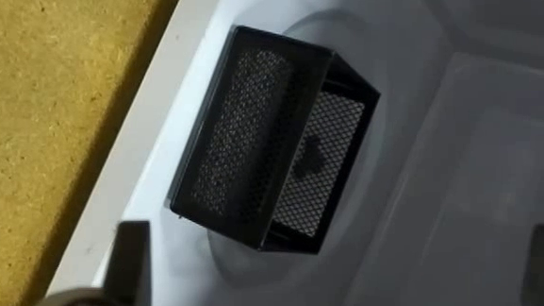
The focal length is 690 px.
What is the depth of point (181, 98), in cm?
38.0
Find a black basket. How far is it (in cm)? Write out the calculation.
Pixel: (287, 110)
Edge pixels: (237, 240), (312, 45)
Span in pixels = sqrt((312 - 237)**2 + (240 - 45)**2) = 209 px
Actual span ~ 11.3 cm
Distance from the camera = focal length * actual span / span in pixels = 690 * 11.3 / 209 = 37.3 cm
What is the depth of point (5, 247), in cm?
38.9
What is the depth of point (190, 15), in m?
0.389
